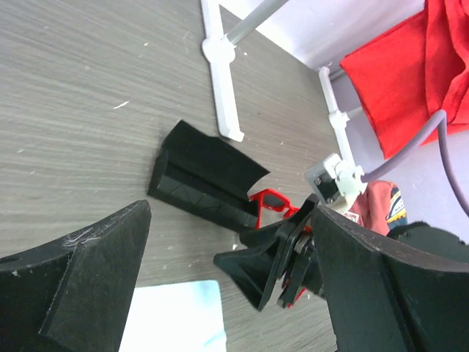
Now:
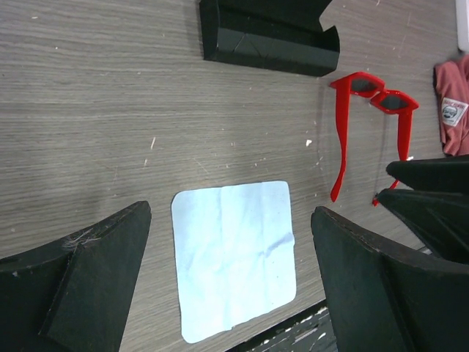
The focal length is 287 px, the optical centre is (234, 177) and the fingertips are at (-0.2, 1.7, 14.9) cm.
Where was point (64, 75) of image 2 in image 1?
[34, 192]
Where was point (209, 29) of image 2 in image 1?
[156, 174]
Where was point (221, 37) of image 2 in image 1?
[163, 181]
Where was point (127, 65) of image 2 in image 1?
[87, 185]
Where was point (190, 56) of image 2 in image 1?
[138, 180]
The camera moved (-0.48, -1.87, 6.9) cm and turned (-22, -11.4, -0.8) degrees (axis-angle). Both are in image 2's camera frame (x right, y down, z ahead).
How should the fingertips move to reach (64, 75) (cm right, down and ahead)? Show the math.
In image 1: (34, 192)
Lens distortion: small
Without the rotation = (34, 192) rotated by (22, 11.4, 0.8) degrees = (102, 80)
Shift in x = 102 − 64 = 38 px
Pixels from centre = 102 − 234 = -132 px
Depth = (focal length × move right − pixels from centre × move ahead) ÷ shift = (287 × (-0.48) − (-132) × 6.9) ÷ 38 = (-137.76 − (-910.8)) ÷ 38 = 773.04 ÷ 38 = 20.3 cm
Right of the camera = (x − centre x) × depth ÷ focal length = (64 − 234) × 20.3 ÷ 287 = -12.0 cm
Down from the camera = (y − centre y) × depth ÷ focal length = (75 − 177) × 20.3 ÷ 287 = -7.2 cm
From the fingertips = (right, down, depth) − fingertips = (-12.0, -7.2, 20.3) − (-0.2, 1.7, 14.9) = (-11.8, -8.9, 5.4) cm
Between the fingers? no
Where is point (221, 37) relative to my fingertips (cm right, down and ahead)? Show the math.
In image 1: (163, 181)
Lens distortion: too large to triangulate
Depth by eye ≈ 24.1 cm
Right of the camera = (x − centre x) × depth ÷ focal length = (221 − 234) × 24.1 ÷ 287 = -1.1 cm
Down from the camera = (y − centre y) × depth ÷ focal length = (37 − 177) × 24.1 ÷ 287 = -11.8 cm
From the fingertips = (right, down, depth) − fingertips = (-1.1, -11.8, 24.1) − (-0.2, 1.7, 14.9) = (-0.9, -13.5, 9.2) cm
Between the fingers? no
